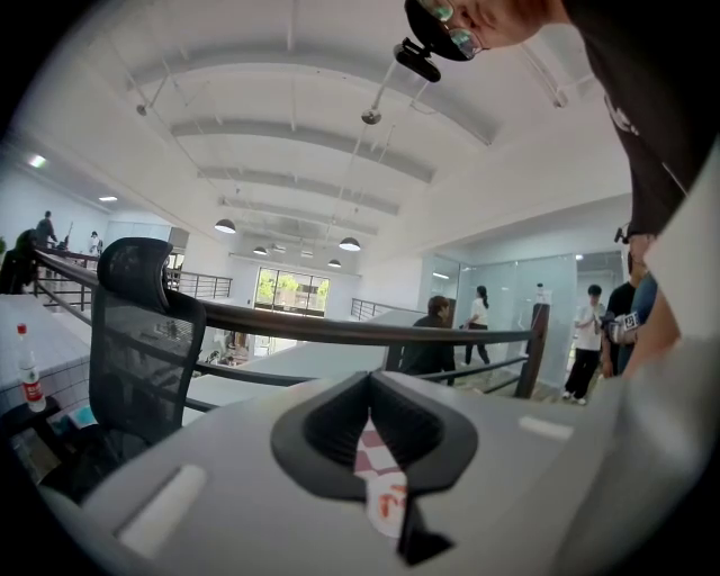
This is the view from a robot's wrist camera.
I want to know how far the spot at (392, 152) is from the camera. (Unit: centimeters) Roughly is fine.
About 259 centimeters
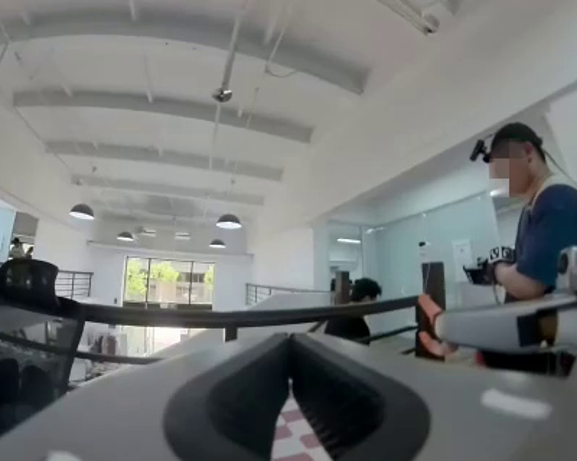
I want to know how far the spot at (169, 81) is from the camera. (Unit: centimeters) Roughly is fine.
About 244 centimeters
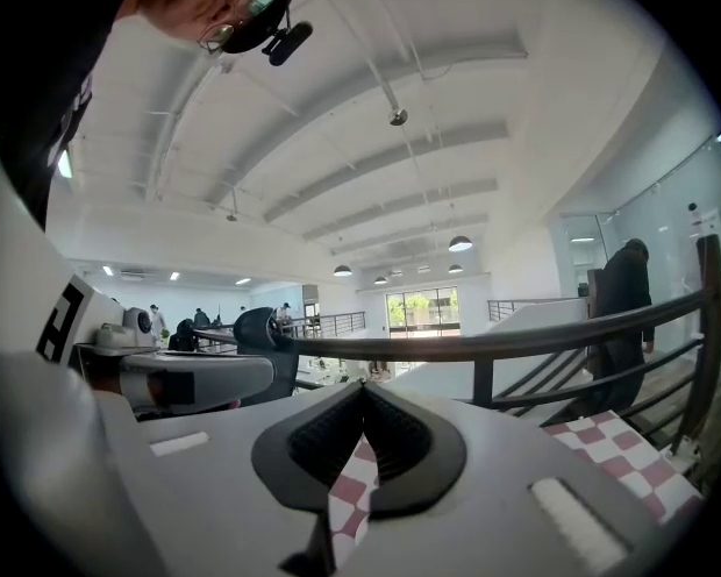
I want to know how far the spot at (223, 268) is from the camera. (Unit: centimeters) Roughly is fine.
About 341 centimeters
